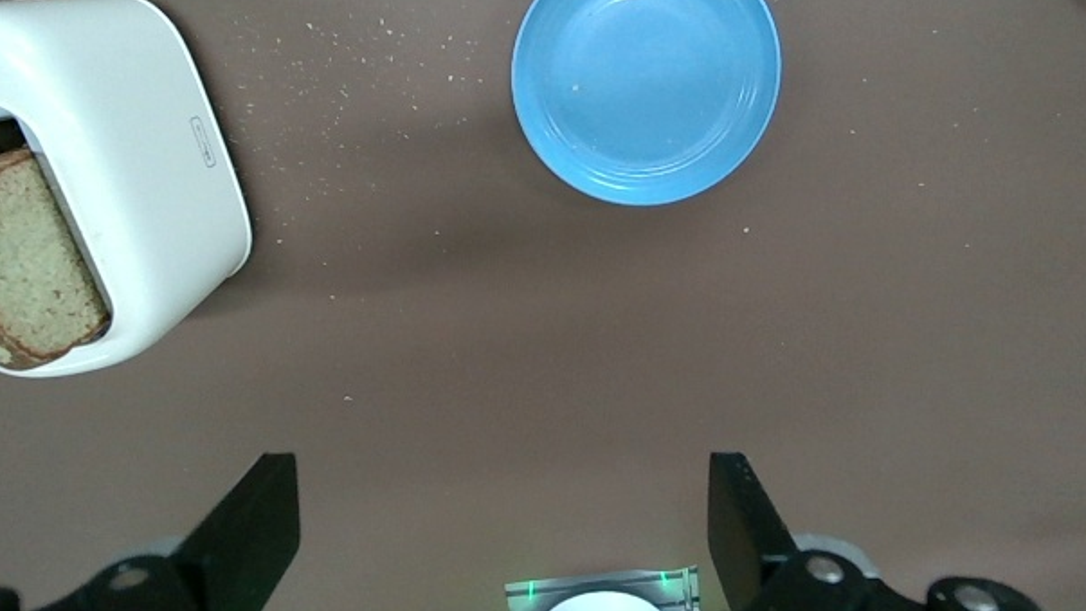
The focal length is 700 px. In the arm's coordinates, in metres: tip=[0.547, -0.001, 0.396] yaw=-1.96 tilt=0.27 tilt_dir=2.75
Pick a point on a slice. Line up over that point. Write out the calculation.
Slice: pixel (36, 305)
Where the gripper would land: (535, 109)
Gap right in the image ≈ -0.266 m
Gap up in the image ≈ -0.060 m
Image right, in the arm's axes = (cos(yaw), sin(yaw)) = (cos(-1.96), sin(-1.96)) = (-0.379, -0.925)
Image up, in the arm's axes = (-sin(yaw), cos(yaw)) = (0.925, -0.379)
Move = gap right × image right + gap up × image up = -0.266 × (-0.379, -0.925) + (-0.060) × (0.925, -0.379) = (0.045, 0.269) m
New position = tip + move = (0.547, -0.001) + (0.045, 0.269) = (0.592, 0.268) m
Distance to move = √(0.045² + 0.269²) = 0.273 m
Lined up to begin with (within 0.02 m)? 0.273 ≥ 0.02, so no
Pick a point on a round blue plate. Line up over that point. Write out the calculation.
Round blue plate: pixel (645, 60)
Where the gripper would land: (535, 109)
Gap right in the image ≈ 0.084 m
Gap up in the image ≈ 0.033 m
Image right, in the arm's axes = (cos(yaw), sin(yaw)) = (cos(-1.96), sin(-1.96)) = (-0.379, -0.925)
Image up, in the arm's axes = (-sin(yaw), cos(yaw)) = (0.925, -0.379)
Move = gap right × image right + gap up × image up = 0.084 × (-0.379, -0.925) + 0.033 × (0.925, -0.379) = (-0.001, -0.090) m
New position = tip + move = (0.547, -0.001) + (-0.001, -0.090) = (0.546, -0.091) m
Distance to move = √((-0.001)² + (-0.090)²) = 0.090 m
Lined up to begin with (within 0.02 m)? 0.090 ≥ 0.02, so no
